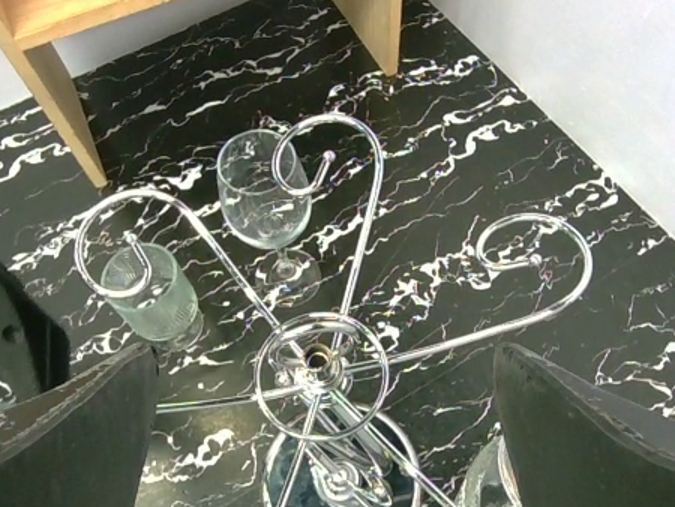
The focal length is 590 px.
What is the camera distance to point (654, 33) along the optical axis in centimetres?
53.5

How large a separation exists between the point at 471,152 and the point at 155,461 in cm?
48.4

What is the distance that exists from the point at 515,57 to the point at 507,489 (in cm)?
61.9

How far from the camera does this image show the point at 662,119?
0.573m

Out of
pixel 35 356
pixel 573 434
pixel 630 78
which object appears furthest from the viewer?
pixel 630 78

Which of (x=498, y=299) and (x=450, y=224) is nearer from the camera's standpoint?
(x=498, y=299)

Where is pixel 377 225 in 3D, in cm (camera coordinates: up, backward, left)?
(3.0, -65.8, -4.4)

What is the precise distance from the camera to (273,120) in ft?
2.427

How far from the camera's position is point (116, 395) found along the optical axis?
118mm

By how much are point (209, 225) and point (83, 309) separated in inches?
6.40

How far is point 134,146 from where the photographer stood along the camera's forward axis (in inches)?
28.70

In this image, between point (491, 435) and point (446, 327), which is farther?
point (446, 327)

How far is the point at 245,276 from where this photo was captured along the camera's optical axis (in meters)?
0.632

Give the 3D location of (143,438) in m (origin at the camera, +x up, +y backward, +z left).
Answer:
(-0.043, -0.133, 0.045)

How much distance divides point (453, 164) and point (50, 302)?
0.478m

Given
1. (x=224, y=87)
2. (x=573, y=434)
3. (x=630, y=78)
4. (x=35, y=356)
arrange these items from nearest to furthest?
1. (x=573, y=434)
2. (x=35, y=356)
3. (x=630, y=78)
4. (x=224, y=87)

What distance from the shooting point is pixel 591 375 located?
56.3cm

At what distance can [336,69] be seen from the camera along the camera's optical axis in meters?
0.777

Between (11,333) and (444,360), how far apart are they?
0.406m

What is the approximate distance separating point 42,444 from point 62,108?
1.969 feet

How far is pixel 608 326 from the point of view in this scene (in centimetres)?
58.7

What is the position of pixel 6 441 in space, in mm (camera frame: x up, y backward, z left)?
(-28, -84, 49)
